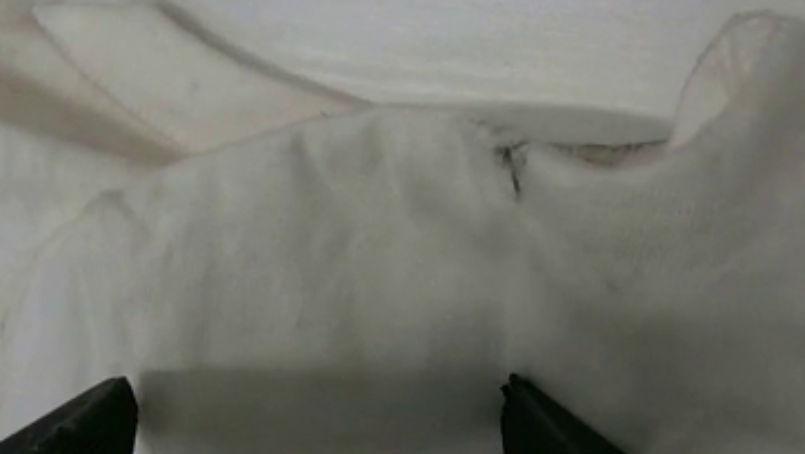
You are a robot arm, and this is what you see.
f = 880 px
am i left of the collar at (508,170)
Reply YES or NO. YES
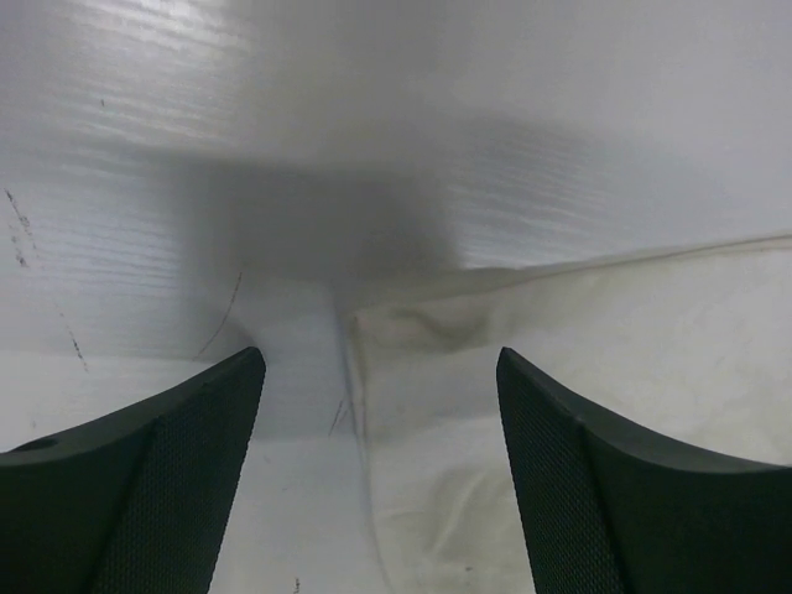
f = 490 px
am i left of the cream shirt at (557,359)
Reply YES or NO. YES
